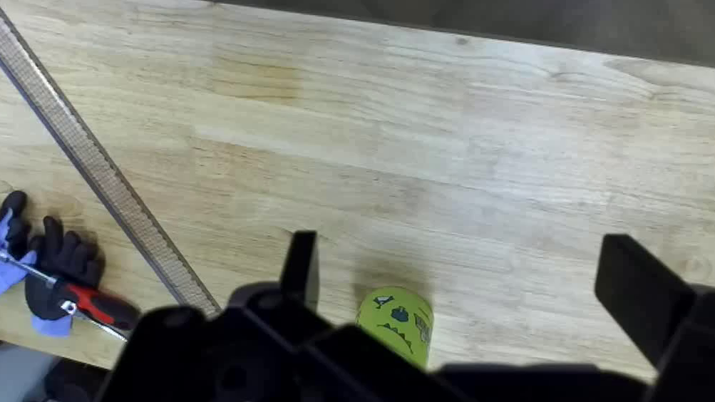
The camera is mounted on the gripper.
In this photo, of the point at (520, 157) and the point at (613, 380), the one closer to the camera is the point at (613, 380).
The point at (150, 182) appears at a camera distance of 23.2 in.
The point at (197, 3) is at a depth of 19.3 in.
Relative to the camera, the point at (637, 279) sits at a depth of 5.4 in.
